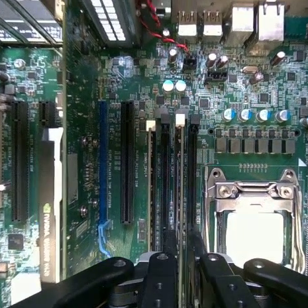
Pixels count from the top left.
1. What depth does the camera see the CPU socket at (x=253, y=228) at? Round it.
19 cm
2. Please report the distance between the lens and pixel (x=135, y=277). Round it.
10 cm
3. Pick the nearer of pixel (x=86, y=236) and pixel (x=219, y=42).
pixel (x=86, y=236)
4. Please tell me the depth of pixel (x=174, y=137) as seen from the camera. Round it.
19 cm
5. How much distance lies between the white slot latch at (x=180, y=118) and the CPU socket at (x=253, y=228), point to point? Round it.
10 cm
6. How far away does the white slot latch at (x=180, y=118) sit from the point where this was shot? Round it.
18 cm
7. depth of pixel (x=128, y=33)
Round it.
18 cm
